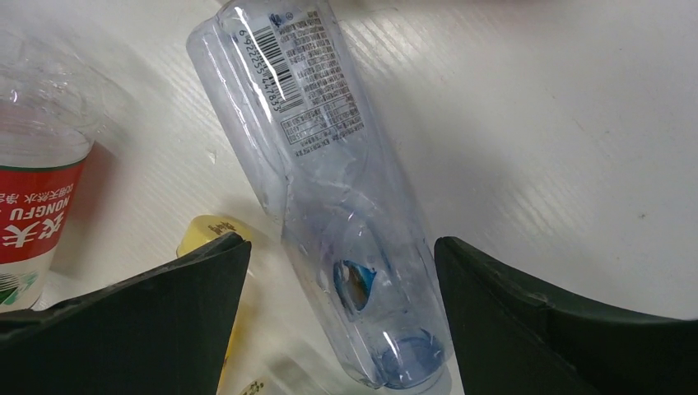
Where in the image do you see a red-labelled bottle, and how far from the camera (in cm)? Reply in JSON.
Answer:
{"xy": [33, 214], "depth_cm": 15.2}

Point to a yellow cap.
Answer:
(206, 231)

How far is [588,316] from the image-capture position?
2.47 inches

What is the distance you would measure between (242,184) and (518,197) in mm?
136

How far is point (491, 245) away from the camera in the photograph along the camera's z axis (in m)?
0.177

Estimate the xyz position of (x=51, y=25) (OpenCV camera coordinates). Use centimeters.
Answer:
(-14.1, -8.2, 16.8)

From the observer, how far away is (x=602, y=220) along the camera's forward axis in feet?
0.552

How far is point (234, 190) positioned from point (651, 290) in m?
0.216

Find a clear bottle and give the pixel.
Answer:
[321, 164]

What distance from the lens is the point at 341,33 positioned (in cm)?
15.7

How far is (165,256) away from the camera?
7.78 inches

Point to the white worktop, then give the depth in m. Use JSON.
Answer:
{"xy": [576, 123], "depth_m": 0.158}

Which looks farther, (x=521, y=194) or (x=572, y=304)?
(x=521, y=194)

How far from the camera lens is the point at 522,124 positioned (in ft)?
0.525

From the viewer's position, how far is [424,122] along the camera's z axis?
0.538 ft

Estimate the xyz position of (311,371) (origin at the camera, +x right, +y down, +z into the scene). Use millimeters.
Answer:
(-21, 104, 210)

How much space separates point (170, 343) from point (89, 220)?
0.496 feet

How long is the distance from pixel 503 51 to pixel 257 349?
203 millimetres

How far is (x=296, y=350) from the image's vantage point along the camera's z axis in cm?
20.6

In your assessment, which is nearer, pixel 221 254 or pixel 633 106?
pixel 221 254

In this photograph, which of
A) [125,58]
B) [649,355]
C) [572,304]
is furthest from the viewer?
[125,58]
